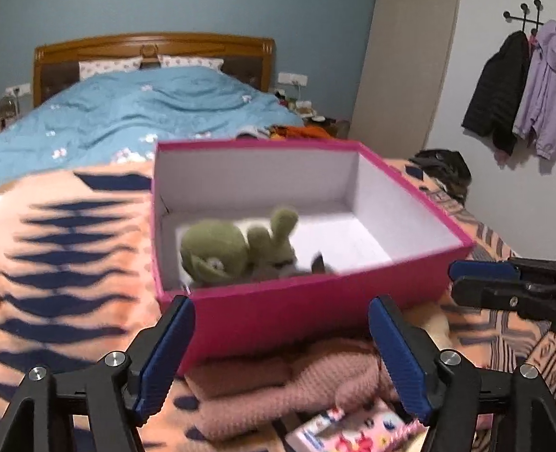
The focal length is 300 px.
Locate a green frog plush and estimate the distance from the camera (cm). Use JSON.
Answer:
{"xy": [228, 252], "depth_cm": 27.0}

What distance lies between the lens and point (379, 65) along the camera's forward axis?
2.039 metres

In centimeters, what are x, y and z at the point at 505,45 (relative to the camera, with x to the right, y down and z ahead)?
(123.5, -97.8, 101.2)

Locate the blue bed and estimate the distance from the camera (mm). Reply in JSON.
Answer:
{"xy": [128, 115], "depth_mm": 1034}

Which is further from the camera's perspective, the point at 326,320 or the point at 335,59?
the point at 335,59

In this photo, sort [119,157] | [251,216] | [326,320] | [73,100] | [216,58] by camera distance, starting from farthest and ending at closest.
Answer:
[216,58] > [73,100] > [119,157] > [251,216] > [326,320]

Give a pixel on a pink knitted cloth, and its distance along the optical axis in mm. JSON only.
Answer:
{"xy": [295, 388], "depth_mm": 187}

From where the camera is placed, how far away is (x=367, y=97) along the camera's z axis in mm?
2243

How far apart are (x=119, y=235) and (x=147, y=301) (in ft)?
0.386

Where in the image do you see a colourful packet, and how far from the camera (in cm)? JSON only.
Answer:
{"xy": [348, 441], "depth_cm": 16.3}

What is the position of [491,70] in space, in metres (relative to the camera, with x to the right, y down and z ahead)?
(1.181, -0.860, 1.147)

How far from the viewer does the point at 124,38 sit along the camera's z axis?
56.85 inches

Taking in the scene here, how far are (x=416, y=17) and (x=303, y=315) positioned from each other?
7.560 feet

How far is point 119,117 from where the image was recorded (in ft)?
3.335

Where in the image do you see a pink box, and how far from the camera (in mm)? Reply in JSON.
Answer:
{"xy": [310, 311], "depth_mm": 203}

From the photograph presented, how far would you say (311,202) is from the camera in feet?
1.494

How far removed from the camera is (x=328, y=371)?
0.187m

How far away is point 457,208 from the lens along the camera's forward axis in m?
0.554

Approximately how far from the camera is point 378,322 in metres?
0.102

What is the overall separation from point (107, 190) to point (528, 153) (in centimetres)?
174.6

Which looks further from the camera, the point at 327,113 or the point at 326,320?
the point at 327,113

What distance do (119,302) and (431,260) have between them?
0.295 meters
